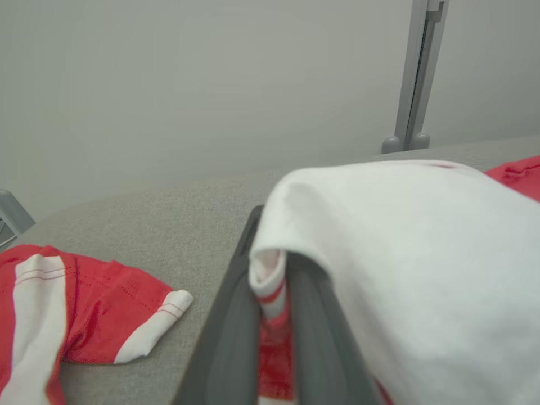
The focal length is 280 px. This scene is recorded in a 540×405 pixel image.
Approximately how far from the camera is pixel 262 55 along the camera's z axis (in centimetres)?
51.1

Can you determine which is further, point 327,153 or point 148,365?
point 327,153

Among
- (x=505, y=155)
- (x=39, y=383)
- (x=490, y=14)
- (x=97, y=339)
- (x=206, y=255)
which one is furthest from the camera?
(x=490, y=14)

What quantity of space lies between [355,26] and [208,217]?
448mm

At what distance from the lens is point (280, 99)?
562 mm

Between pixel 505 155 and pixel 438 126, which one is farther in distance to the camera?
pixel 438 126

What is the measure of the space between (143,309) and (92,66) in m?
0.523

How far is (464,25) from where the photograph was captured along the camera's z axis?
1.583 feet

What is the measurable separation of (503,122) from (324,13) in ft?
1.624

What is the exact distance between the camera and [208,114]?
578 mm

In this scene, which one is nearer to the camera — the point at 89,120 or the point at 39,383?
the point at 39,383

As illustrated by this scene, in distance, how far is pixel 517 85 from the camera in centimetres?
55.1

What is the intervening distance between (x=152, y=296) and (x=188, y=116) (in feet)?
1.512

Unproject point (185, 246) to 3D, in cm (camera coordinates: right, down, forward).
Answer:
(-7.8, 4.1, 25.7)

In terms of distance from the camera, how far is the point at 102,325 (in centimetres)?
18.0

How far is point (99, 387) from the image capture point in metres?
0.169

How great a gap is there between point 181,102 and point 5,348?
1.605 feet

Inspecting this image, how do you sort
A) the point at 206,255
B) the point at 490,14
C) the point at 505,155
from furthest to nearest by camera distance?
the point at 490,14 > the point at 505,155 > the point at 206,255

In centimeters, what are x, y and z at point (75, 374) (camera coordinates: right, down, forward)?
(-12.5, 11.0, 17.7)

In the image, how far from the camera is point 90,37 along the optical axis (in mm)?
484

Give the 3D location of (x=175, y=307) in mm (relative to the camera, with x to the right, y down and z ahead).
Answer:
(-64, 72, 190)

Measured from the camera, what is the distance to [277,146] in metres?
0.626

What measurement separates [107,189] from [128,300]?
58.3 cm
